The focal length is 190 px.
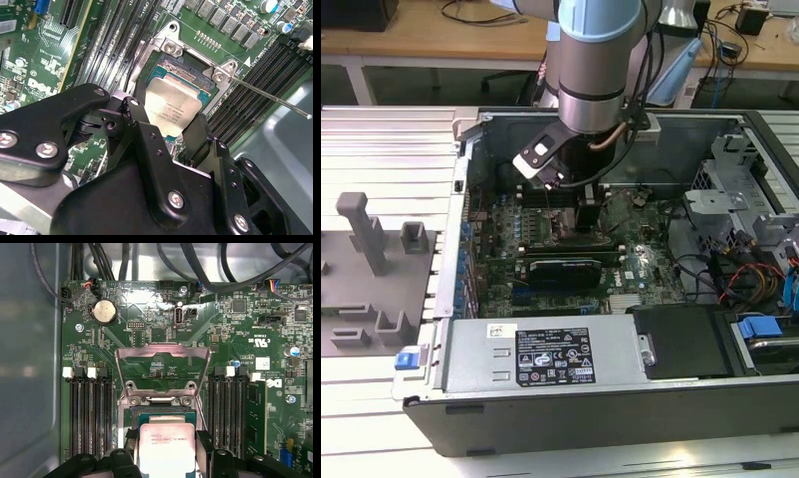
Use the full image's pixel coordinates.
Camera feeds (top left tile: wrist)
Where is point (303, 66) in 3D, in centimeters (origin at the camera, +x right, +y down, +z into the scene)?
(11.8, -4.0, 15.3)

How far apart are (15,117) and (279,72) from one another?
18.1 centimetres

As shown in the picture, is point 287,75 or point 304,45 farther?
point 287,75

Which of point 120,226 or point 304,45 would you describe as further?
point 304,45

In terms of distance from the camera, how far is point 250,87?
0.497 ft

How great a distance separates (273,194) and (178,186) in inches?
2.35

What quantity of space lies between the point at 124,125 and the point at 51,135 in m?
0.047

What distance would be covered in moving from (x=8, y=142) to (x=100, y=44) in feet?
0.367

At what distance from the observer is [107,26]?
0.464 feet

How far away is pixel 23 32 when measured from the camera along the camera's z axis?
0.146m

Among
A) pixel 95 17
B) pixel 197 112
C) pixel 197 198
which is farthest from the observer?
pixel 197 112

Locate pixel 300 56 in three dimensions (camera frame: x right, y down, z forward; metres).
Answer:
(0.111, -0.046, 0.148)

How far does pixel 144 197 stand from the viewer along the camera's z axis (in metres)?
0.065

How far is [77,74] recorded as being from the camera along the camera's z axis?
155 millimetres

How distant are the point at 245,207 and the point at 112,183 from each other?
0.053 meters

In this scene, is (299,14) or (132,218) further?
(299,14)

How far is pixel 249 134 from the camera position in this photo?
0.191 meters

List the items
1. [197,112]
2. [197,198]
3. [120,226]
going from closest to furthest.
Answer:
1. [120,226]
2. [197,198]
3. [197,112]

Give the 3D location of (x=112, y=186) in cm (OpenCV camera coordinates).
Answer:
(-1.4, 2.3, 6.3)

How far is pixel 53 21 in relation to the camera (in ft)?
0.465

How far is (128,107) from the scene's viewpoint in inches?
4.22

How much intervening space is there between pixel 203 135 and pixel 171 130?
1.31 inches

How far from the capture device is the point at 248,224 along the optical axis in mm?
68
